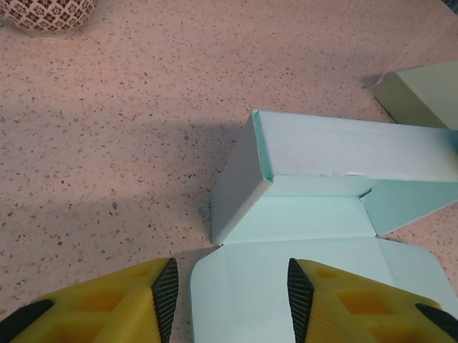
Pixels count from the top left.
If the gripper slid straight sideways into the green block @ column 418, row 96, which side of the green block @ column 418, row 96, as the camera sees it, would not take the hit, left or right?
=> Right.
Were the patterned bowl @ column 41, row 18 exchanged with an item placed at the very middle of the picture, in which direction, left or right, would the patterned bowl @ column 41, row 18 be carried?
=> Right.
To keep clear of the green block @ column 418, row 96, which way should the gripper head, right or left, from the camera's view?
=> Left.
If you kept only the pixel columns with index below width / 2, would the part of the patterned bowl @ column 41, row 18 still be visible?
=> Yes.
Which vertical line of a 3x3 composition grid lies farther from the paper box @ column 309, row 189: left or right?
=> Left.
